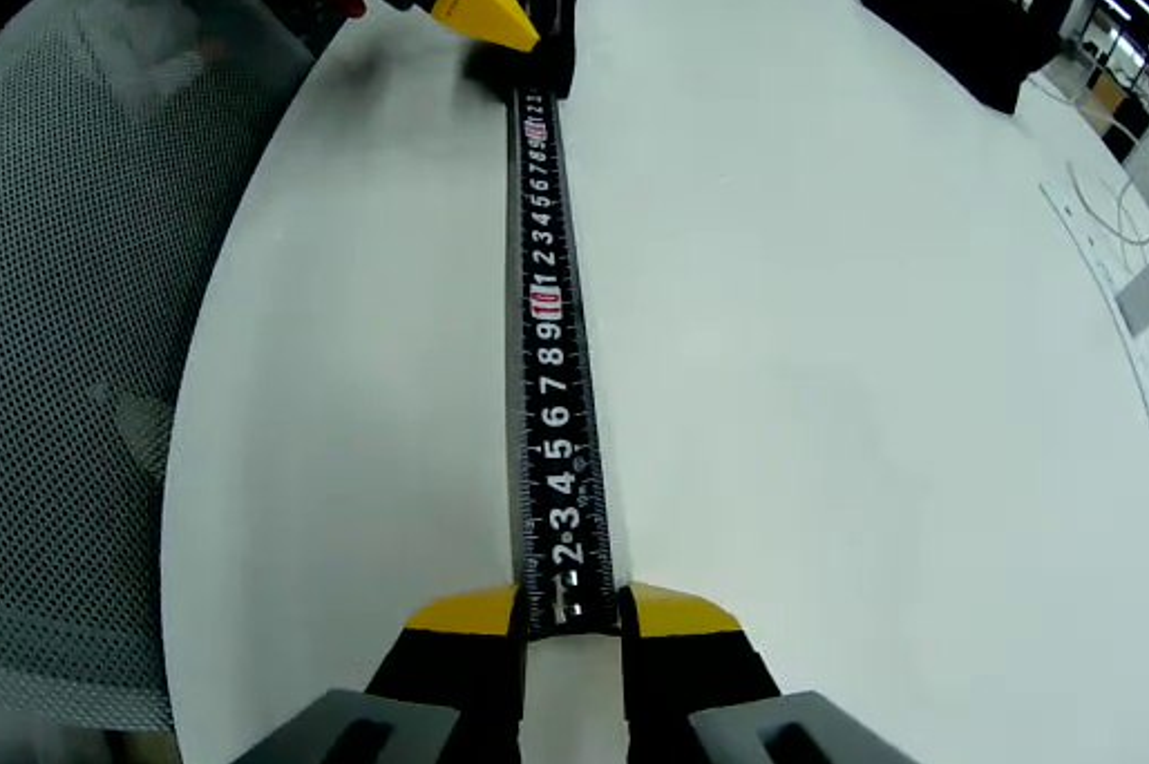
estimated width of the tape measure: 2.2 cm
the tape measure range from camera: 11.2 cm
